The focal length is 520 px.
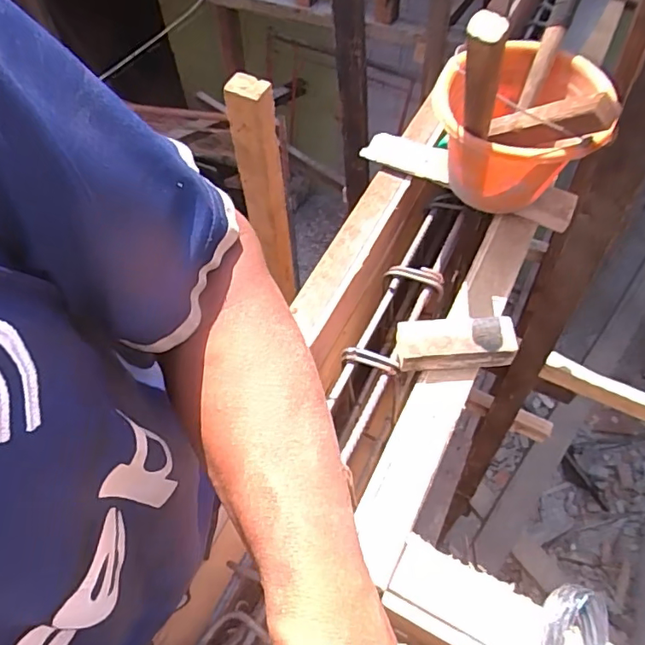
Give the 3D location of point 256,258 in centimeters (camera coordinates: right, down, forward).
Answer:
(-3.6, -3.4, 28.0)

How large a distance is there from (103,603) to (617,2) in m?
1.364

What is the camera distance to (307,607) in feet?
0.651

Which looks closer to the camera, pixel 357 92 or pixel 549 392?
pixel 549 392

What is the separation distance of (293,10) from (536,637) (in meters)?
2.656

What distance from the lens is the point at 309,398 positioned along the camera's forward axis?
0.827 feet

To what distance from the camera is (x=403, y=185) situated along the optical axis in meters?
0.864

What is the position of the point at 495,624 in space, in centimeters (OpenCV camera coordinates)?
(18.3, 31.9, 55.0)

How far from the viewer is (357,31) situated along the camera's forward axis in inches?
44.28

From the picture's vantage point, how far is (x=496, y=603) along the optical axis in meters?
0.561

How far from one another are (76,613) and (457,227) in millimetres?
810

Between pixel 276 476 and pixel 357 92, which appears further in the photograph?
pixel 357 92

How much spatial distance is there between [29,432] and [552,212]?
0.849 meters

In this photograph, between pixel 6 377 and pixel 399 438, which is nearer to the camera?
pixel 6 377

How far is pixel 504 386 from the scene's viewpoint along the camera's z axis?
1132 mm

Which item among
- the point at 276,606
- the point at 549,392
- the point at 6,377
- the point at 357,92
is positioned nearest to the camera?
the point at 6,377

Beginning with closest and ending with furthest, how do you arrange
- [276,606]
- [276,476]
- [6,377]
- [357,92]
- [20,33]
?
[6,377] < [20,33] < [276,606] < [276,476] < [357,92]

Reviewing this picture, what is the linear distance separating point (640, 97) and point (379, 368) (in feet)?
1.460

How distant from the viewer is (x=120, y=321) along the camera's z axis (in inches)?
9.30

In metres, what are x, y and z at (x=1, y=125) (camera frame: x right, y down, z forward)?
(-0.090, -0.055, 0.146)

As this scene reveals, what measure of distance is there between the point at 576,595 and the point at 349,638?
44.9 centimetres

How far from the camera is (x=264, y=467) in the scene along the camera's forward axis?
22.7cm

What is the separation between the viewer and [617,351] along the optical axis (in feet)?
7.992
